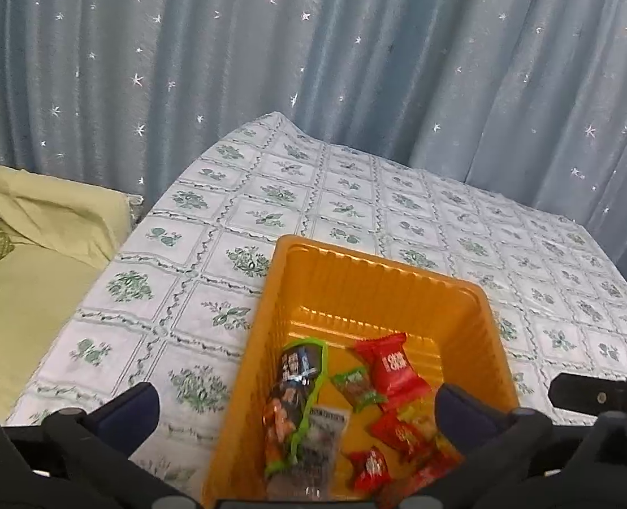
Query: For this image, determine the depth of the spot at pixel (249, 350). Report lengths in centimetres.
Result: approximately 27.9 cm
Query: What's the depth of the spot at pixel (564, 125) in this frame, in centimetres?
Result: approximately 80.3 cm
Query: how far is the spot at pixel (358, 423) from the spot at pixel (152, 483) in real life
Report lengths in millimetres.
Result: approximately 282 mm
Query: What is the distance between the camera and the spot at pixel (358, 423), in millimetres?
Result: approximately 320 mm
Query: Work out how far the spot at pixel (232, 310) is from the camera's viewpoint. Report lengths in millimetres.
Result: approximately 397 mm
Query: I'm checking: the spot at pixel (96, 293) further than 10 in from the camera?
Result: yes
